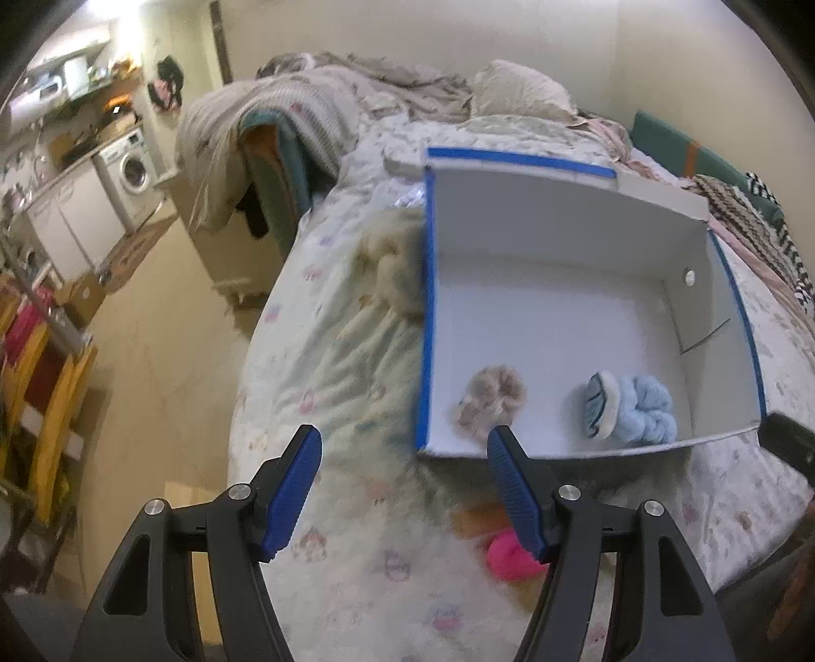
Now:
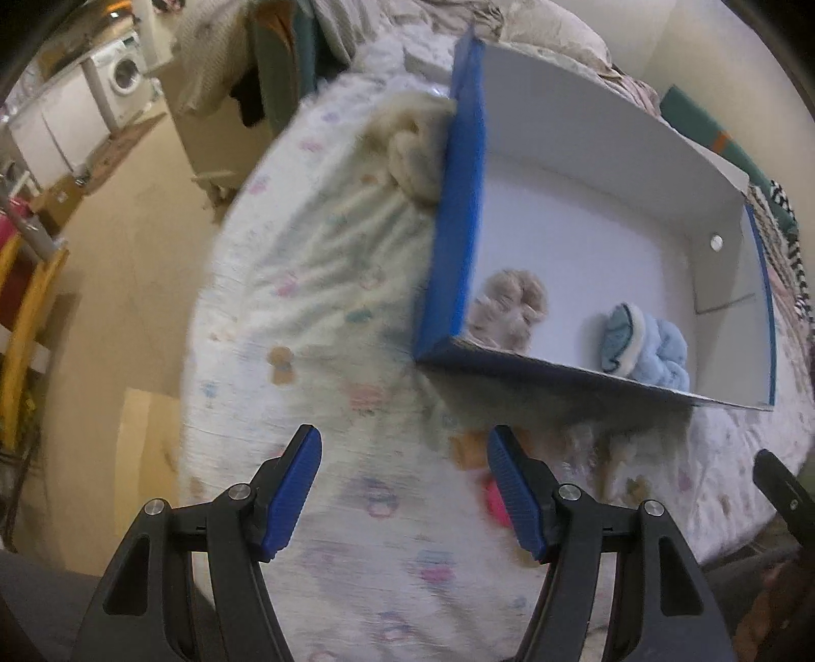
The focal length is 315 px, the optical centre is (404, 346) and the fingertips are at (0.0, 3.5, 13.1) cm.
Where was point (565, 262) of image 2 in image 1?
[539, 347]
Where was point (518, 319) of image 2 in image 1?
[499, 410]
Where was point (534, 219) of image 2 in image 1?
[507, 315]
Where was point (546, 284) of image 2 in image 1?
[522, 373]
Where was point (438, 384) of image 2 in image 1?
[437, 473]
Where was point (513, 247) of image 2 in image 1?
[490, 346]
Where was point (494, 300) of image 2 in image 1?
[476, 398]
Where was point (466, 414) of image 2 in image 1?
[463, 494]
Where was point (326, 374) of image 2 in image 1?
[344, 474]
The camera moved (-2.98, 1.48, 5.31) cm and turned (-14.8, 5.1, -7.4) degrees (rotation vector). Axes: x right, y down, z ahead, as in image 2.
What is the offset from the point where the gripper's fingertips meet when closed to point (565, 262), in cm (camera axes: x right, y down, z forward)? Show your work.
In image 1: (539, 347)
Lens distortion: too large to triangulate
Depth ≈ 24.8 cm
Right of the camera ≈ 14.4 cm
Down from the camera ≈ -7.5 cm
Offset = (right, down, depth) - fingertips = (14.4, -7.5, 24.8) - (0.0, 3.5, 13.1) = (14.4, -11.0, 11.7) cm
Would the fingertips close on that exact spot? no
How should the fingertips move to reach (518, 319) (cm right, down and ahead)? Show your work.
In image 1: (499, 410)
Lens distortion: small
Without the rotation = (499, 410) rotated by (14.8, -5.1, 7.4) degrees = (464, 337)
Shift in x = 464 - 518 = -54 px
Pixels from centre = 464 - 404 = 60 px
Depth = (focal length × move right - pixels from centre × move ahead) / shift = (315 × (-2.98) - 60 × 5.31) / (-54) = (-938.7 - 318.6) / (-54) = -1257.3 / (-54) = 23.3 cm
Right of the camera ≈ 8.9 cm
Down from the camera ≈ -2.1 cm
Offset = (right, down, depth) - fingertips = (8.9, -2.1, 23.3) - (0.0, 3.5, 13.1) = (8.9, -5.6, 10.2) cm
Would the fingertips close on that exact spot? no
